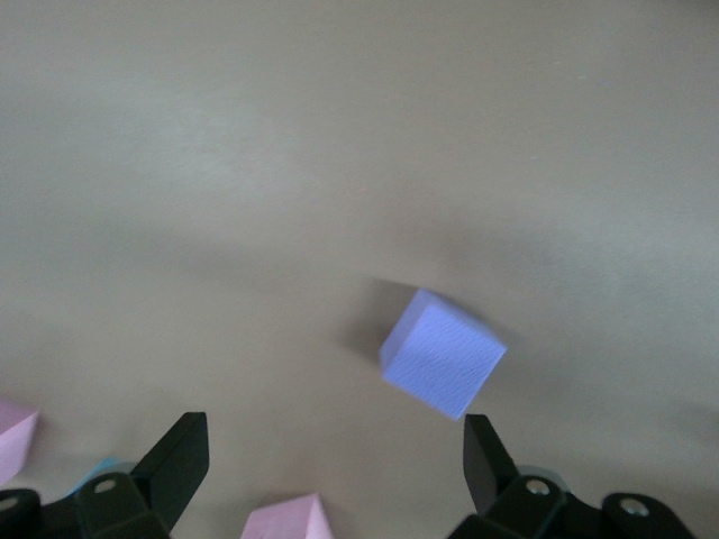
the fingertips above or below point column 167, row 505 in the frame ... above
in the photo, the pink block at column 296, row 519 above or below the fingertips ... below
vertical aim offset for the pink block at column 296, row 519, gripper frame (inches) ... down: 5.9
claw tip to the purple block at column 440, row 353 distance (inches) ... 5.5
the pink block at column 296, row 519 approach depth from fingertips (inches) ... 6.7
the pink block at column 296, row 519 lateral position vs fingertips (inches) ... left: 1.7
